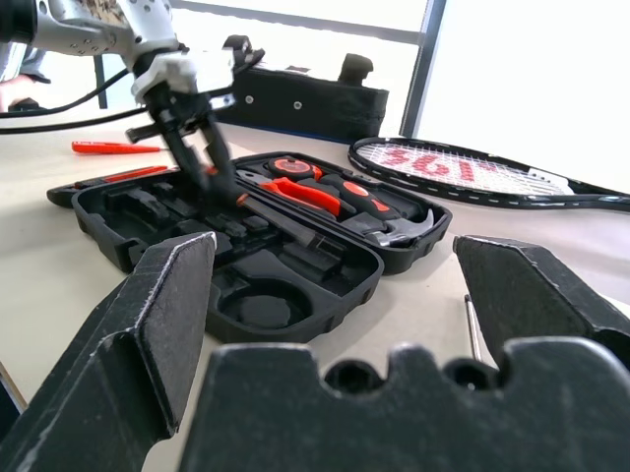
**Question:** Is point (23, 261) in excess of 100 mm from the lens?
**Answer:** Yep.

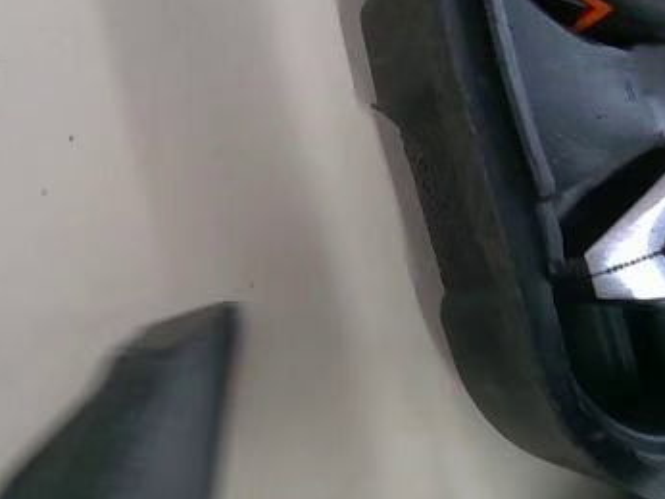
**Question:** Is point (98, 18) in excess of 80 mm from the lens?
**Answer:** Yep.

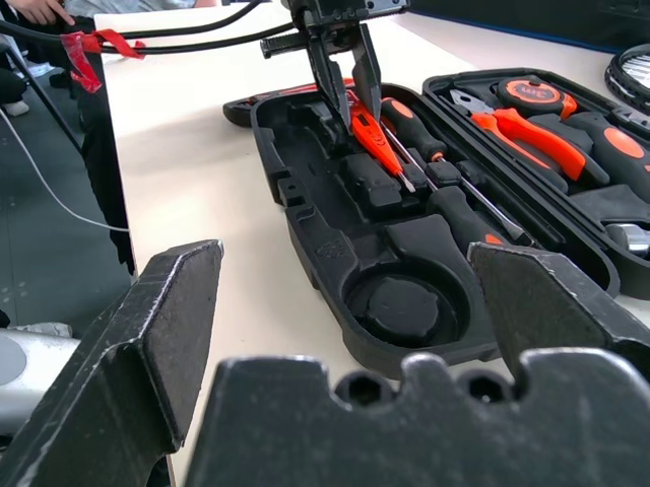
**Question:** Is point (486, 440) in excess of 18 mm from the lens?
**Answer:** Yep.

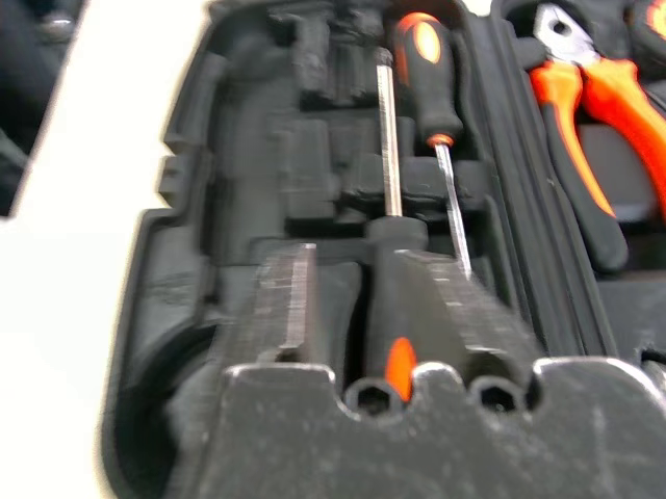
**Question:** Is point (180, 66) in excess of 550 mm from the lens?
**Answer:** Nope.

